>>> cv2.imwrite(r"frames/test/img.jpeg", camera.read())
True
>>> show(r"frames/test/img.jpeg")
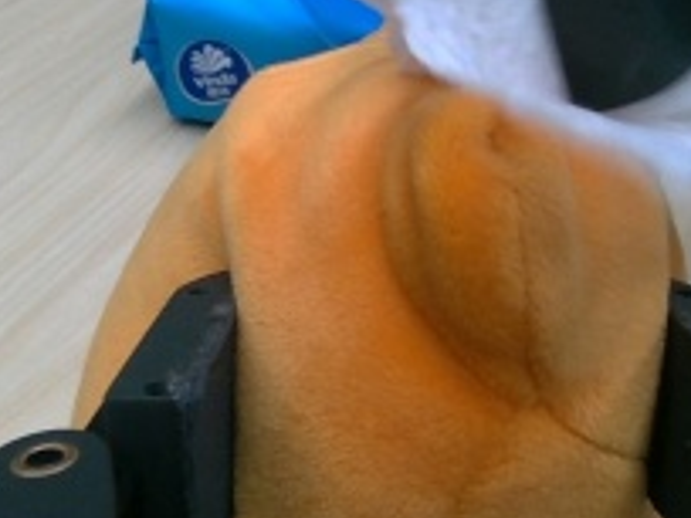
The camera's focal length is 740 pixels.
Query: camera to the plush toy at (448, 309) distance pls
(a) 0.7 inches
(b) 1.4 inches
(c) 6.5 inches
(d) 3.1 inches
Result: (d)
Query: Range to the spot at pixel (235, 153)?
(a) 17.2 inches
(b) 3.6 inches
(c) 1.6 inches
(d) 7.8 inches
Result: (b)
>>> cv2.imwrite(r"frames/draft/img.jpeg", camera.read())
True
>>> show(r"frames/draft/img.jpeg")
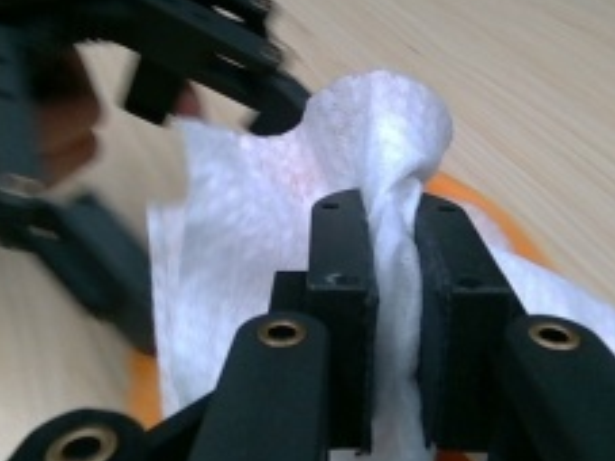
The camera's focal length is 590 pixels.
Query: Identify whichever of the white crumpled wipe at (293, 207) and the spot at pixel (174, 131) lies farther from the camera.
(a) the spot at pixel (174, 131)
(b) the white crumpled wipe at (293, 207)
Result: (a)
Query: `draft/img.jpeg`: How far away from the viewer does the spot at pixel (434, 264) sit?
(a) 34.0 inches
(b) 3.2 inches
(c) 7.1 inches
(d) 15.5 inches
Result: (b)
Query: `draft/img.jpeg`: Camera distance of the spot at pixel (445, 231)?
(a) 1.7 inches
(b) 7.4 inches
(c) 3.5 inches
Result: (c)
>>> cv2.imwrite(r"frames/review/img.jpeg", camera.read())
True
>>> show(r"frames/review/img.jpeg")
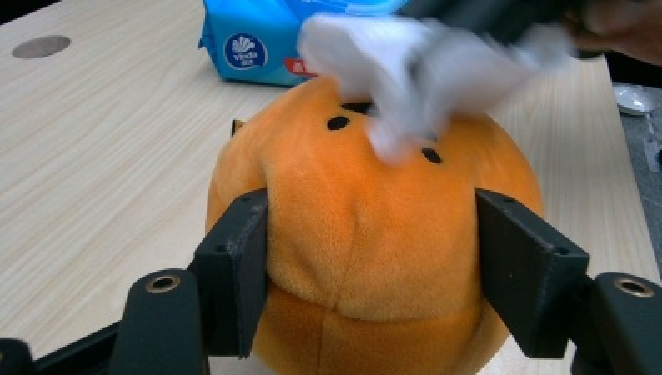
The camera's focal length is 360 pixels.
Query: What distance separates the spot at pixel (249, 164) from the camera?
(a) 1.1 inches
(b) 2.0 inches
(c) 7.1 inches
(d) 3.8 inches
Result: (d)
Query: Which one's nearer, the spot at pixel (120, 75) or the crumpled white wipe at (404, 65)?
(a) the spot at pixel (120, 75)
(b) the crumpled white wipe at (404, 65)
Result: (b)
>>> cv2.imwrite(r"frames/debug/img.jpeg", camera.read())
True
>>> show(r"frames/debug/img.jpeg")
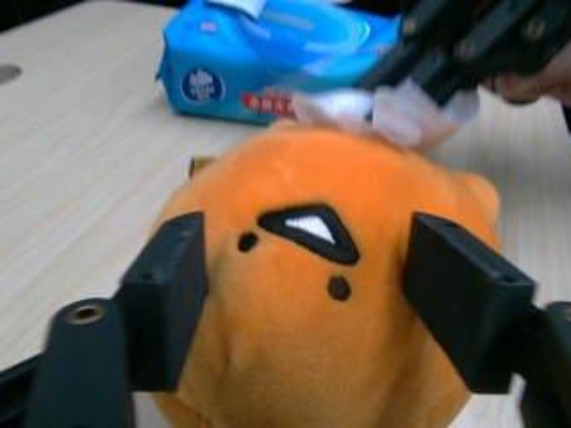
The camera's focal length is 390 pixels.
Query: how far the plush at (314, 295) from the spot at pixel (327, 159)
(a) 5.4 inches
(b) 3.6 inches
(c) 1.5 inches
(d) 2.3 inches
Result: (c)
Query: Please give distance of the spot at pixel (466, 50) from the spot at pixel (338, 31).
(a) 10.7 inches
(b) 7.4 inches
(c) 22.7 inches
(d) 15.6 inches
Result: (b)
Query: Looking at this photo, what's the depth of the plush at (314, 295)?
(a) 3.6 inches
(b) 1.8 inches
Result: (a)
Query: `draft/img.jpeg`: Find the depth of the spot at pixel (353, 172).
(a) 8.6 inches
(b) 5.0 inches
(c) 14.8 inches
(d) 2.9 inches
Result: (b)
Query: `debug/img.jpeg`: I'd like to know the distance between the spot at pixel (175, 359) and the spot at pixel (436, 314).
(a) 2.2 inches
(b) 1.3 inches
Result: (a)
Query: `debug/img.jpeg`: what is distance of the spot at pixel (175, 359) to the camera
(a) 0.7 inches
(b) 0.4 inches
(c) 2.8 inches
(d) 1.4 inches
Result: (c)
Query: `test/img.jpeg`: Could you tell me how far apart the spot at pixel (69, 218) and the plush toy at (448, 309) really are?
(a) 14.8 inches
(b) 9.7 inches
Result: (b)
